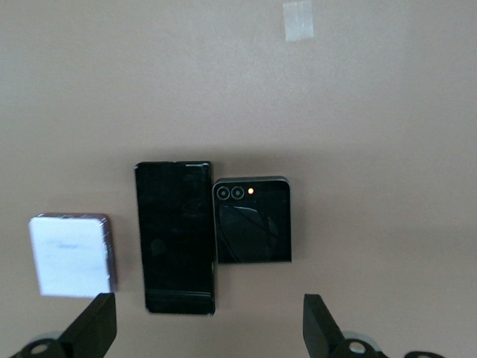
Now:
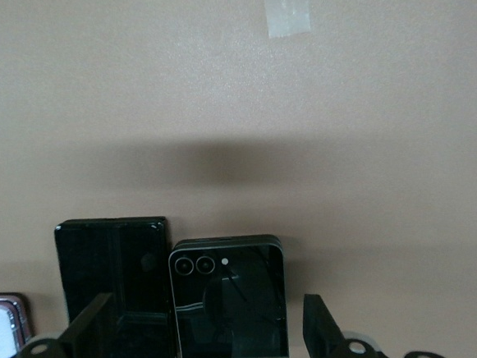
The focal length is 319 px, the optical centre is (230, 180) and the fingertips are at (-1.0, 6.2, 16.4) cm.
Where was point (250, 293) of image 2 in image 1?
[267, 213]
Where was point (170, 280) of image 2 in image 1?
[212, 203]
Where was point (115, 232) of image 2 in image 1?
[176, 170]
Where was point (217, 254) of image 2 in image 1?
[246, 186]
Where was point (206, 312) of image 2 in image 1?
[236, 226]
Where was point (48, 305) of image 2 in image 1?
[124, 223]
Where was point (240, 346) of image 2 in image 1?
[258, 252]
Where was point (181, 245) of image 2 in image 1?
[221, 180]
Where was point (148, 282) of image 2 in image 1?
[197, 203]
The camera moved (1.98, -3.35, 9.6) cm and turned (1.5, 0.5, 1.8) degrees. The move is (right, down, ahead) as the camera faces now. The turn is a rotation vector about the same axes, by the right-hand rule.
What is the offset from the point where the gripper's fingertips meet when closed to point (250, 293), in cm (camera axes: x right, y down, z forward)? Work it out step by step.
In image 1: (267, 213)
Lens distortion: small
Without the rotation = (267, 213) rotated by (-1.5, -0.5, -1.8) degrees = (265, 220)
Shift in y = 220 - 293 = -73 px
Pixels from centre = 220 - 180 = 40 px
Depth = (focal length × move down - pixels from centre × move ahead) / shift = (319 × (-3.35) - 40 × 9.6) / (-73) = (-1068.65 - 384) / (-73) = -1452.65 / (-73) = 19.9 cm
Right of the camera = (x - centre x) × depth / focal length = (250 - 230) × 19.9 / 319 = 1.2 cm
Down from the camera = (y - centre y) × depth / focal length = (293 - 180) × 19.9 / 319 = 7.0 cm
From the fingertips = (right, down, depth) - fingertips = (1.2, 7.0, 19.9) - (-1.0, 6.2, 16.4) = (2.2, 0.8, 3.5) cm
Would closing now pinch that exact spot? no
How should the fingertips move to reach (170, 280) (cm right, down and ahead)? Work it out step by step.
In image 1: (212, 203)
Lens distortion: small
Without the rotation = (212, 203) rotated by (-1.5, -0.5, -1.8) degrees = (210, 212)
Shift in y = 212 - 280 = -68 px
Pixels from centre = 212 - 180 = 32 px
Depth = (focal length × move down - pixels from centre × move ahead) / shift = (319 × (-3.35) - 32 × 9.6) / (-68) = (-1068.65 - 307.2) / (-68) = -1375.85 / (-68) = 20.2 cm
Right of the camera = (x - centre x) × depth / focal length = (170 - 230) × 20.2 / 319 = -3.8 cm
Down from the camera = (y - centre y) × depth / focal length = (280 - 180) × 20.2 / 319 = 6.3 cm
From the fingertips = (right, down, depth) - fingertips = (-3.8, 6.3, 20.2) - (-1.0, 6.2, 16.4) = (-2.8, 0.1, 3.8) cm
Would closing now pinch that exact spot? no
